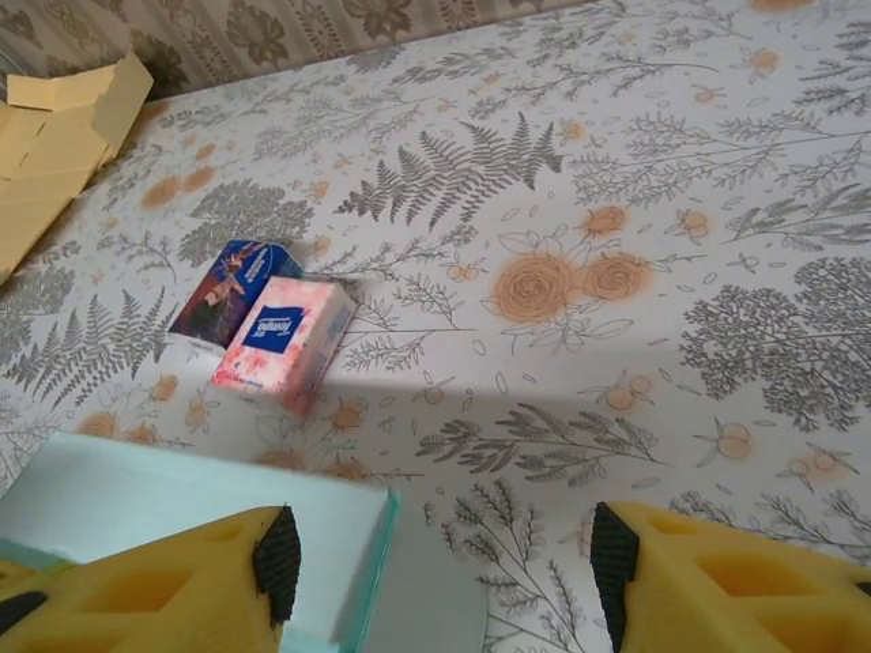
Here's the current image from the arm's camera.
(1) To bring the small colourful packet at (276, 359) to the paper box at (64, 125), should the robot move it toward the left or the right side of the image?
Solution: left
(2) In this wrist-camera image, is the paper box at (64, 125) farther from the camera than the small colourful packet or closer to it?
Solution: farther
(3) Is the measured width of the small colourful packet below 0.1 meters? (Y/N)
Solution: Y
(4) Judging by the image, which way, down or up, should the paper box at (64, 125) go to reach the small colourful packet?
Solution: down
